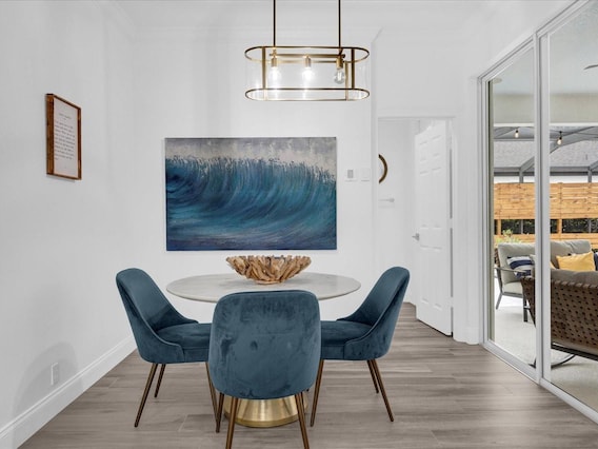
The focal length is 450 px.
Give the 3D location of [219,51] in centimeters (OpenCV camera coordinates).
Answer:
(-72, -157, 410)

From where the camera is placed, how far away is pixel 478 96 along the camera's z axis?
4.02m

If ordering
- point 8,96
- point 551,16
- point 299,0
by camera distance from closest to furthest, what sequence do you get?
1. point 8,96
2. point 551,16
3. point 299,0

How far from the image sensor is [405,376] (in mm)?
3212

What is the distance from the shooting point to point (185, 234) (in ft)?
13.4

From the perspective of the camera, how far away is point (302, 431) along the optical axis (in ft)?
6.68

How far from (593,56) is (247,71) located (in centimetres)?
192

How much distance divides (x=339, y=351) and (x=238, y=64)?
2.80 metres

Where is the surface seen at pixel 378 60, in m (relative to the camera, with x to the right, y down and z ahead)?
(0.73, -1.50, 4.19)

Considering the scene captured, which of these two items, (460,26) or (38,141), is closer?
(38,141)

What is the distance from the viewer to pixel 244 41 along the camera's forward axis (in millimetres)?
4084

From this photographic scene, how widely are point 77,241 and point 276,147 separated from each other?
1852 mm

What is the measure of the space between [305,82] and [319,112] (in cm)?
150

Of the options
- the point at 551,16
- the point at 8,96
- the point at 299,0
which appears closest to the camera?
the point at 8,96

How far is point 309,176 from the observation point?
4.08 m

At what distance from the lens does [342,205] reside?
4.11 metres

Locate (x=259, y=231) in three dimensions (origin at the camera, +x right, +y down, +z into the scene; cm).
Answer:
(-36, 6, 409)

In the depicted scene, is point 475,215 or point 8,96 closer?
point 8,96

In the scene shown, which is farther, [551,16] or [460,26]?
[460,26]

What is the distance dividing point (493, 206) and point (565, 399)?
1.60 metres

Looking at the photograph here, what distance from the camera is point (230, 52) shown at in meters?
4.10

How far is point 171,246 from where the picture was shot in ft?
13.4

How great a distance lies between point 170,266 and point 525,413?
296cm
